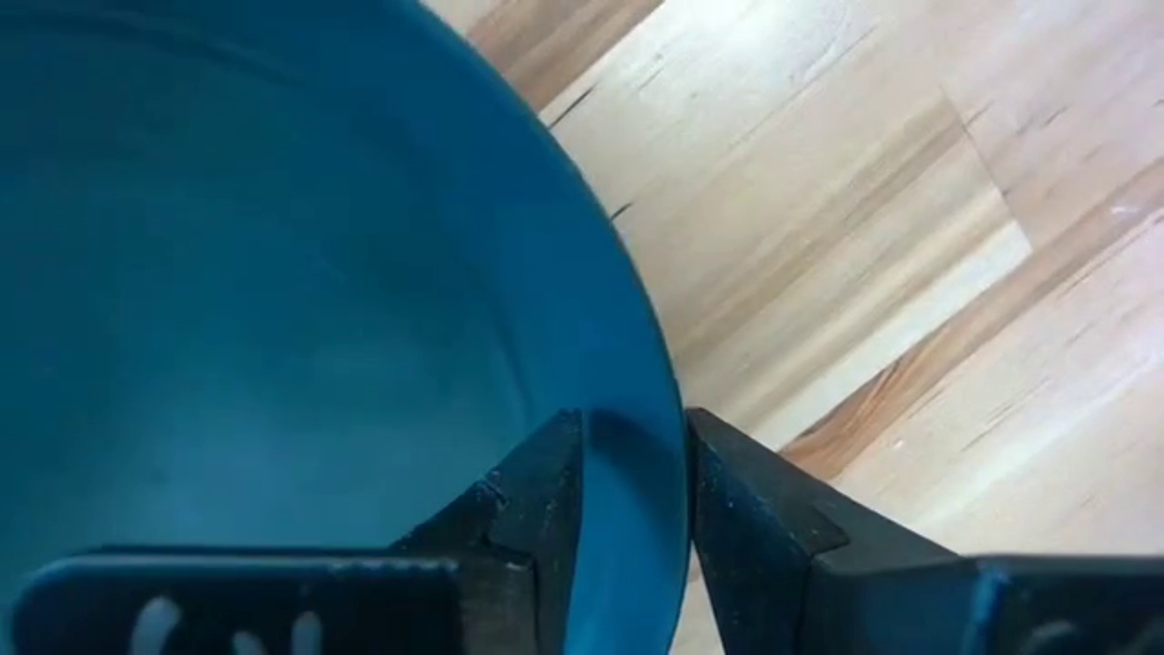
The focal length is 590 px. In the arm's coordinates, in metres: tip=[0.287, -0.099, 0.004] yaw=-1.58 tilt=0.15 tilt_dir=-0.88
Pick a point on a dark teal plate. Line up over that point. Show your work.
Dark teal plate: pixel (321, 290)
Where the gripper would land: (640, 435)
Offset right in the image ~ -0.058 m
Offset up in the image ~ 0.026 m
Image right, in the arm's axes = (cos(yaw), sin(yaw)) = (cos(-1.58), sin(-1.58)) = (-0.009, -1.000)
Image up, in the arm's axes = (-sin(yaw), cos(yaw)) = (1.000, -0.009)
Move = offset right * image right + offset up * image up = -0.058 * (-0.009, -1.000) + 0.026 * (1.000, -0.009) = (0.027, 0.058) m
New position = tip + move = (0.287, -0.099) + (0.027, 0.058) = (0.314, -0.041) m
Distance to move = sqrt(0.027**2 + 0.058**2) = 0.064 m
Lined up before moving (within 0.02 m)? 0.064 >= 0.02, so no
